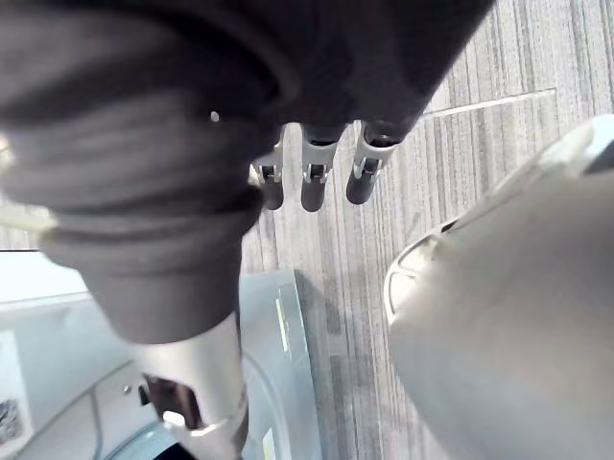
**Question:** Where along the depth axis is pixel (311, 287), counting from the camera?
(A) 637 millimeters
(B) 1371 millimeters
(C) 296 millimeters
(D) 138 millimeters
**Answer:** A

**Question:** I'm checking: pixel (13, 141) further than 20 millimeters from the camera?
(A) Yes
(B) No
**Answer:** A

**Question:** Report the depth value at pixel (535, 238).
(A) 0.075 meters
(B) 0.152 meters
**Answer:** B

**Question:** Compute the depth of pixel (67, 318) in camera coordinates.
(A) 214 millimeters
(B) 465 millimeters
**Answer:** A

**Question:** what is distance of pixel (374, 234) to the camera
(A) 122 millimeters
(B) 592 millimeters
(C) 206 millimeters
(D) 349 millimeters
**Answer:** B

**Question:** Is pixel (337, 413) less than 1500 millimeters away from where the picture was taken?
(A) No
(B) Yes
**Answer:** B

